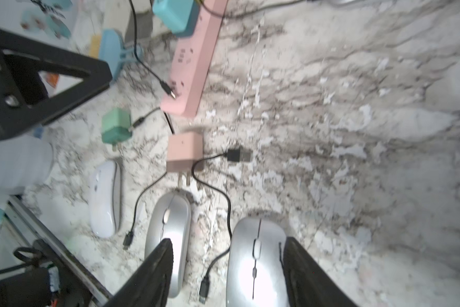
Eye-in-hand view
Suppose the picture is drawn on a screen starting at its bottom row. Which shows up first, the grey mouse @ (255, 277) or the white mouse @ (104, 181)? Answer: the grey mouse
If the grey mouse @ (255, 277) were knocked directly away from the teal plug block @ (172, 6), would it slide toward the right or left edge of the picture? Answer: right
Would a robot that believes the white mouse @ (104, 181) is further left than the grey mouse @ (255, 277) in this view be mistaken? Answer: no
Measuring in pixels up from the bottom edge of the photo, is the white mouse @ (104, 181) at a lesser height than the teal plug block @ (172, 6)? Answer: yes
With y measured upward from the image's bottom edge, which of the grey mouse @ (255, 277) or the teal plug block @ (172, 6) comes first when sorting by y descending? Answer: the teal plug block
Should the photographer's focus distance for the grey mouse @ (255, 277) be set farther or nearer compared with that for the white mouse @ (104, 181)? Answer: nearer
